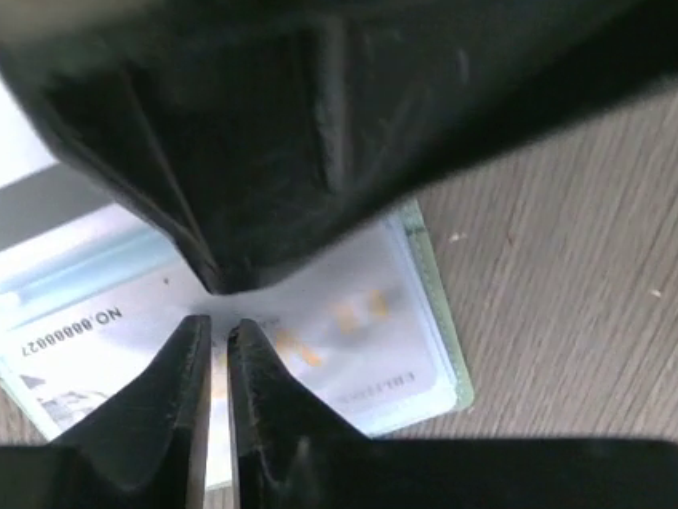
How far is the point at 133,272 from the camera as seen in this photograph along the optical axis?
0.14m

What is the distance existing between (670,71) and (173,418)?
67mm

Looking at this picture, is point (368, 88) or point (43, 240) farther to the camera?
point (43, 240)

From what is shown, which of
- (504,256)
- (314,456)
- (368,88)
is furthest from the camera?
(504,256)

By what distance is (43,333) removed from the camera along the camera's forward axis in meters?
0.14

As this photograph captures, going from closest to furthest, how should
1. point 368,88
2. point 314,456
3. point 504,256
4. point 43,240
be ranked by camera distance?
point 314,456 → point 368,88 → point 43,240 → point 504,256

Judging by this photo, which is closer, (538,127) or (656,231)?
(538,127)

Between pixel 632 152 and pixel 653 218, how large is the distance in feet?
0.06

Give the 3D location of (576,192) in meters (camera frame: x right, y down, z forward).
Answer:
(0.050, -0.013, 0.159)

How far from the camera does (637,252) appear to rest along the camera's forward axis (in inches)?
6.77

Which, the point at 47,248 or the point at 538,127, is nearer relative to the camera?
the point at 538,127

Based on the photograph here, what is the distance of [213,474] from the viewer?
6.91 inches

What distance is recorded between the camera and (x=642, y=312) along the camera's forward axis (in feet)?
0.60

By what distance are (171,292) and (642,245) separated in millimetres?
108

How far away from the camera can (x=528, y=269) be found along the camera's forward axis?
0.553 feet

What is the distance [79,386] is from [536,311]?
110mm

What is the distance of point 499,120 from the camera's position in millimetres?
82

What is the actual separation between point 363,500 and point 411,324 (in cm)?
12.0

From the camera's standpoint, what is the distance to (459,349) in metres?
0.18

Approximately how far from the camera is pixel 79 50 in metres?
0.04

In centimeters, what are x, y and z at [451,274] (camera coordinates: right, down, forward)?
(2.5, 0.5, 16.5)

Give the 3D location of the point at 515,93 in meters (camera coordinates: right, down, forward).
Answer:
(0.019, -0.018, 0.080)
